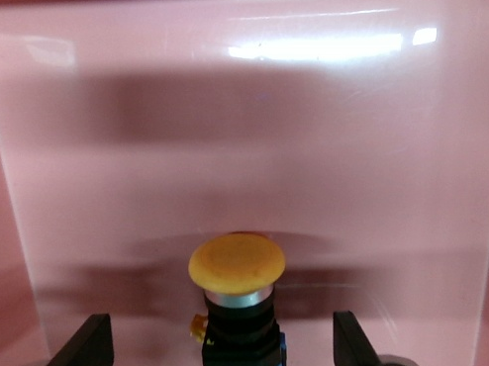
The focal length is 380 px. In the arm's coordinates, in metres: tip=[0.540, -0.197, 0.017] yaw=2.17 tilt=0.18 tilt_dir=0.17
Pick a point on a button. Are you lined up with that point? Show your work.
Button: pixel (237, 288)
Going straight down, the gripper lands at: (223, 323)
Offset right in the picture ≈ 0.007 m
Offset up in the picture ≈ 0.024 m
Picture right, in the arm's axes = (cos(yaw), sin(yaw)) = (cos(2.17), sin(2.17)) = (-0.564, 0.826)
Picture up, in the arm's axes = (-sin(yaw), cos(yaw)) = (-0.826, -0.564)
Move = offset right * picture right + offset up * picture up = 0.007 * (-0.564, 0.826) + 0.024 * (-0.826, -0.564) = (-0.024, -0.008) m
Goal = tip + move = (0.540, -0.197) + (-0.024, -0.008) = (0.516, -0.205) m
Length of the move = sqrt((-0.024)^2 + (-0.008)^2) = 0.025 m
Lined up (within 0.02 m)? 0.025 >= 0.02, so no
